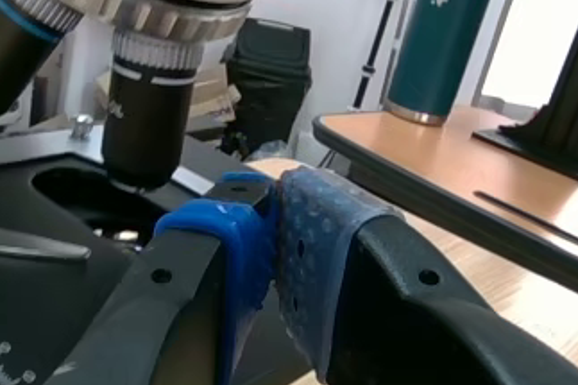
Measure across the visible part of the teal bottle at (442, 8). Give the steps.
True size ≈ 9.1 cm
Endpoints: (419, 1), (480, 21)
Size in the image = √((480 − 419)² + (21 − 1)²) = 64 px
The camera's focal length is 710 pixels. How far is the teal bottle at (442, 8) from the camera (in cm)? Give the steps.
Distance from the camera = focal length × true size / size in the image = 710 × 9.1 / 64 = 101.0 cm
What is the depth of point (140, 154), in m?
0.183
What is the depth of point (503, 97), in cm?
368.6
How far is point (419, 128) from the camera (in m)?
1.040
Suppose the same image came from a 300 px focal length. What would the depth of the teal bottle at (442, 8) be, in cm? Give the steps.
Distance from the camera = focal length × true size / size in the image = 300 × 9.1 / 64 = 42.7 cm
